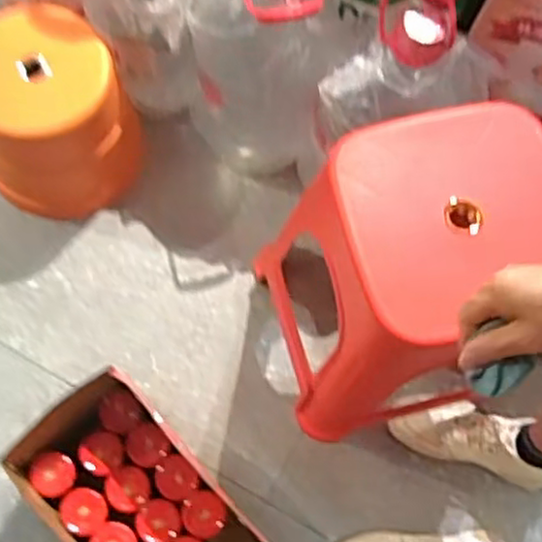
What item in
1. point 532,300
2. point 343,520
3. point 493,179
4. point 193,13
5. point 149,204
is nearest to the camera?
point 532,300

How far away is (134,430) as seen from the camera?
41.34 inches

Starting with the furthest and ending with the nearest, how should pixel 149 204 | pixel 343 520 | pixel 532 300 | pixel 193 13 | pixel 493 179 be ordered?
pixel 149 204 > pixel 343 520 > pixel 193 13 > pixel 493 179 > pixel 532 300

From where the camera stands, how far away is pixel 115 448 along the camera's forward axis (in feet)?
3.36

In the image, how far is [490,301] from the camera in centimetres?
52.2

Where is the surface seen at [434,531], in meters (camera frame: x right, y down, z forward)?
(0.268, 0.431, 1.146)

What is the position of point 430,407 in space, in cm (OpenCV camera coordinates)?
(25.7, 22.3, 113.4)

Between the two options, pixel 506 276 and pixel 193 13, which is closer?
pixel 506 276

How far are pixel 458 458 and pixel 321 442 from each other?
0.758 ft

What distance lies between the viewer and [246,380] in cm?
121.8

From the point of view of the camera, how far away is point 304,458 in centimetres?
120.1

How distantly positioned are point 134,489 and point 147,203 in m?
0.53

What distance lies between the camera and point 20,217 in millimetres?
1298

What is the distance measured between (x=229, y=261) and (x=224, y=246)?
3.1 cm

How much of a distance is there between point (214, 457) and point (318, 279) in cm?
38.2

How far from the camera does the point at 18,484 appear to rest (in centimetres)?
98.4

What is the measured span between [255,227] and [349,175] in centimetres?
48.5

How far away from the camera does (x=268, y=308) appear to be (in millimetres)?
1249

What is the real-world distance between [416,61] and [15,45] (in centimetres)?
61.9

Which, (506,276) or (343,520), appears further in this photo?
(343,520)

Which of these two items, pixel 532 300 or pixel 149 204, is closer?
pixel 532 300

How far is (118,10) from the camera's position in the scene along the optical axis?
3.766 ft

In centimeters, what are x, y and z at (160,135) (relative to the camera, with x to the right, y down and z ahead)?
(-21.3, -25.7, 131.9)
